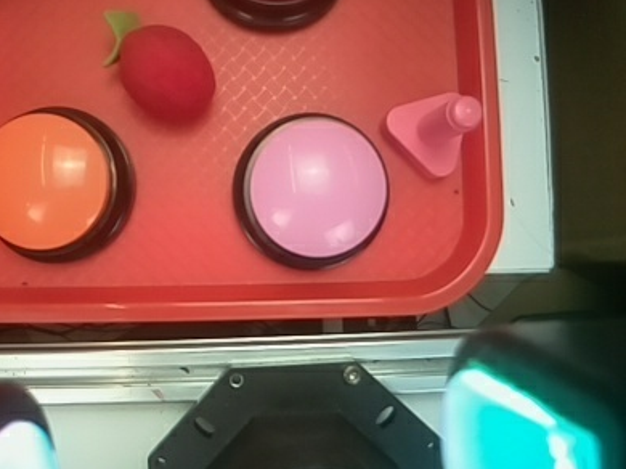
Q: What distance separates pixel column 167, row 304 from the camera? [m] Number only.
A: 0.28
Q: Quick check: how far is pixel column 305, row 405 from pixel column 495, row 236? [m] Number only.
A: 0.14
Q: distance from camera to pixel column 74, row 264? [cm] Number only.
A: 29
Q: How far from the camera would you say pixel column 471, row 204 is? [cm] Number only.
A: 31
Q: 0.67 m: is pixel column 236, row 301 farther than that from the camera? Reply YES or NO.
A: NO
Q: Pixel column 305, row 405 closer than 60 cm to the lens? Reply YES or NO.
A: YES
